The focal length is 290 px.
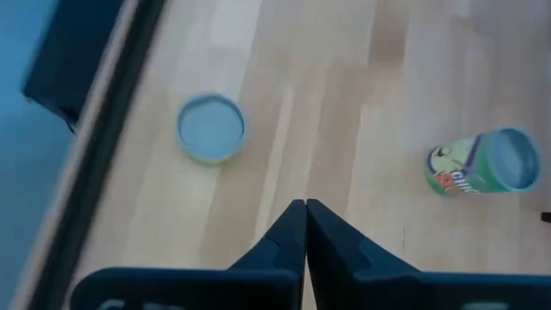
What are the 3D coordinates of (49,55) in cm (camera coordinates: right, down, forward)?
(-47.9, -21.1, 61.6)

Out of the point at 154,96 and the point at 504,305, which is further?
the point at 154,96

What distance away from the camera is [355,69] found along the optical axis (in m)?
0.356

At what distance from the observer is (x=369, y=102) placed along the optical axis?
1.152 ft

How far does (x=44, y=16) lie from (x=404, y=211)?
4.642 ft

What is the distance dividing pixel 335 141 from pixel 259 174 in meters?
0.095

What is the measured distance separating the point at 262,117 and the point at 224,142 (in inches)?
2.46

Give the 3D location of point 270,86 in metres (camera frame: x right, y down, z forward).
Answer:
(-0.005, -0.076, 0.327)

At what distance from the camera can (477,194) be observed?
358 millimetres

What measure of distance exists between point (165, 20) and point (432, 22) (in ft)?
1.131

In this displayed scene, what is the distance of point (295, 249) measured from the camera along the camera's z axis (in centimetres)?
6.6

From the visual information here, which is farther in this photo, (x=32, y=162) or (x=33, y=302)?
(x=32, y=162)

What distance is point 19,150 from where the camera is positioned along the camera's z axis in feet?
3.253

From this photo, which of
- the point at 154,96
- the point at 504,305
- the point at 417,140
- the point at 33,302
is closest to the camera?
the point at 504,305

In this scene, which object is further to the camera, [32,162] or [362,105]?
[32,162]

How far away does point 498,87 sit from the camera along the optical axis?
400mm

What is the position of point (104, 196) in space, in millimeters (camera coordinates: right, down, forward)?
(-159, 39, 268)

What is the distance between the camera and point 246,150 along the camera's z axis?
1.007ft

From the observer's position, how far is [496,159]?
27.6 centimetres

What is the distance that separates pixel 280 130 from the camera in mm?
319

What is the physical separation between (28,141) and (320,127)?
3.707 feet

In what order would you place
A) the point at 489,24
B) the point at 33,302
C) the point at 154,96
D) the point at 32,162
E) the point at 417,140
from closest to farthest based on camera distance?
the point at 33,302
the point at 154,96
the point at 417,140
the point at 489,24
the point at 32,162

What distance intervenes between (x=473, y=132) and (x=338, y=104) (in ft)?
0.621
